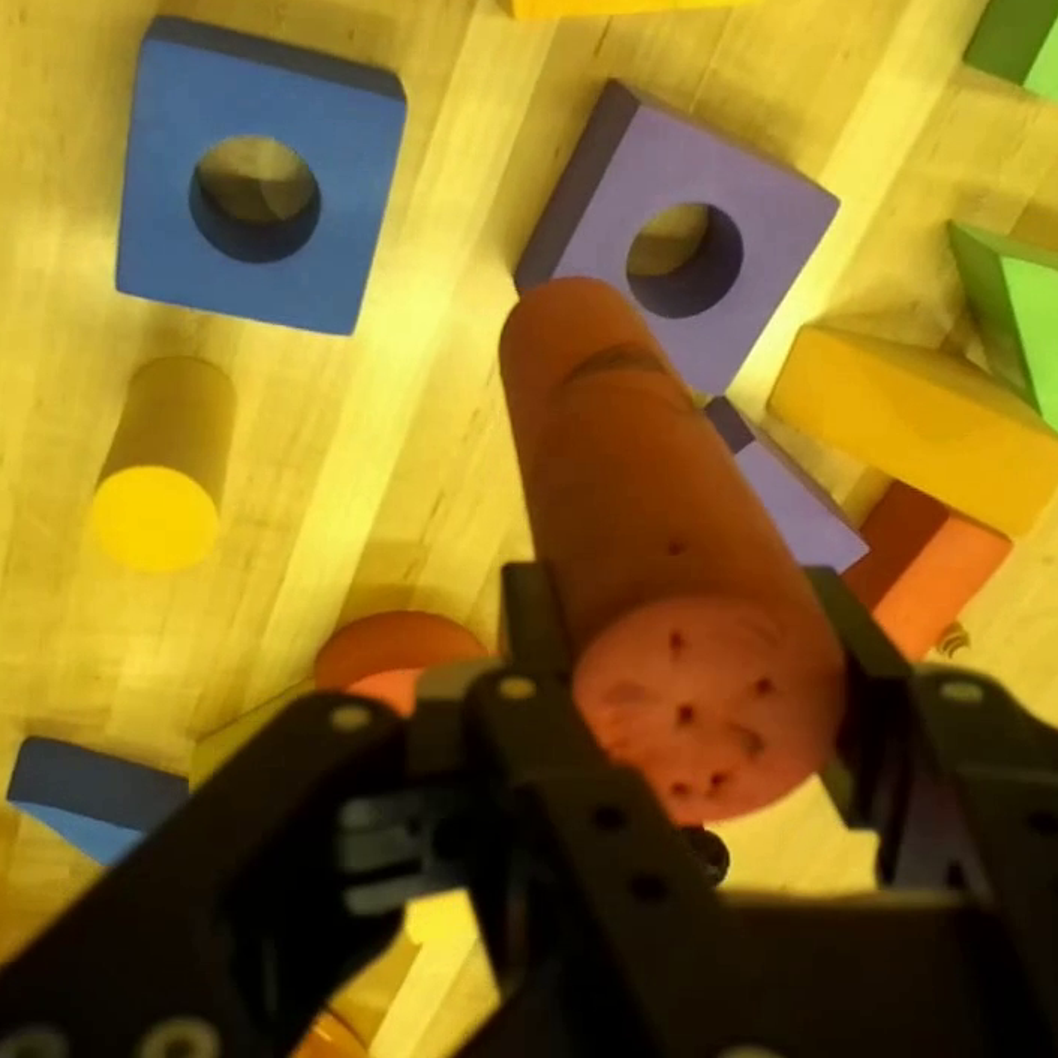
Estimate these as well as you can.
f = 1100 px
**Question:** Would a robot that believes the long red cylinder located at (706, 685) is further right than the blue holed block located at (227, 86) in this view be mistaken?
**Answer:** no

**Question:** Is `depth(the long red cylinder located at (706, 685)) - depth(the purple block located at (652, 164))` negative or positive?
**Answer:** negative

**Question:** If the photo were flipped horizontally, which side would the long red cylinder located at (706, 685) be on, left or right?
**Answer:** left

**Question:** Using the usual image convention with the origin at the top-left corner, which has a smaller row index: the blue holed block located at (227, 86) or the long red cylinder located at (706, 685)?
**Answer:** the blue holed block

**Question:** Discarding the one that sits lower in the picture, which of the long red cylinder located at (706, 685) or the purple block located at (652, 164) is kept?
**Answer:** the purple block

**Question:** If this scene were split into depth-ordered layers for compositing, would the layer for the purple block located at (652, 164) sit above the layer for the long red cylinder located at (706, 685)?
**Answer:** no

